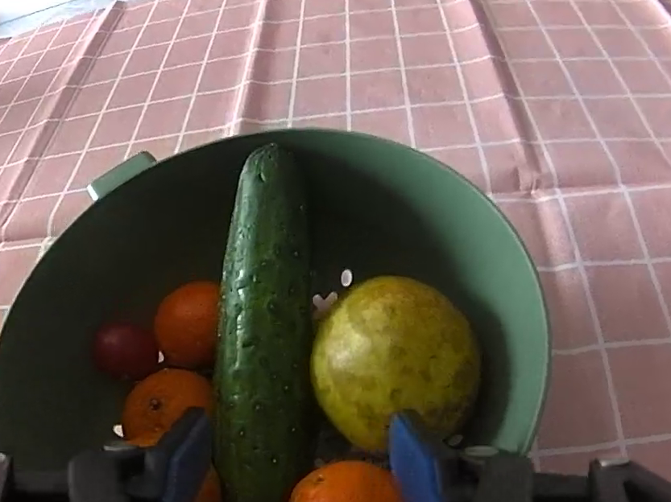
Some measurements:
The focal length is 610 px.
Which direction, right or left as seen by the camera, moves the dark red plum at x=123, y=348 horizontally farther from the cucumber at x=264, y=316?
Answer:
left
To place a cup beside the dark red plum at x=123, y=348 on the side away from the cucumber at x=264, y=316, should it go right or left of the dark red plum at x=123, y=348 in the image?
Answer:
left
